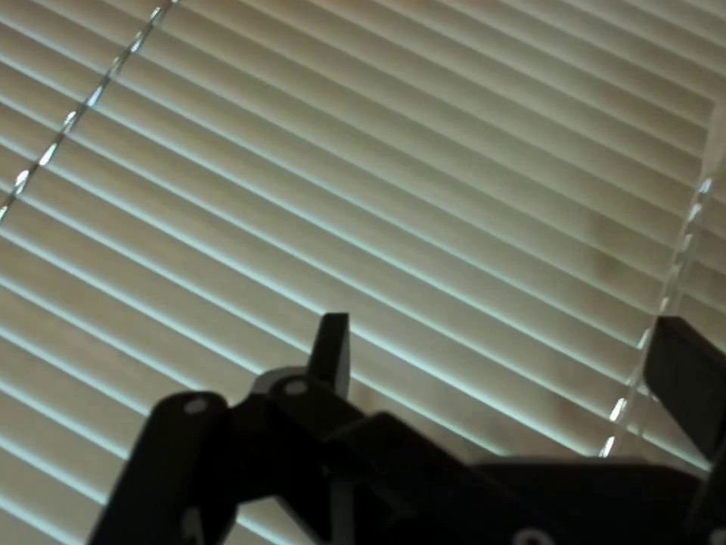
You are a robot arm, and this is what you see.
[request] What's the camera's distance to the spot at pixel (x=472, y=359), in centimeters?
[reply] Approximately 26.5 centimeters.
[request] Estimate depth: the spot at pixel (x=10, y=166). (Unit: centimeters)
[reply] Approximately 28.4 centimeters.
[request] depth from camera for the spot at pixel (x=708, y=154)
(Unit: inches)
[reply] Approximately 11.8 inches.
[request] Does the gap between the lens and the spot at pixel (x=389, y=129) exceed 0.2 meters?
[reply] Yes.
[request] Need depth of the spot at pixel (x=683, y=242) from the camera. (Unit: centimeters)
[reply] Approximately 28.5 centimeters.
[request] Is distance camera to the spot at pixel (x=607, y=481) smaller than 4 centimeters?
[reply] No.
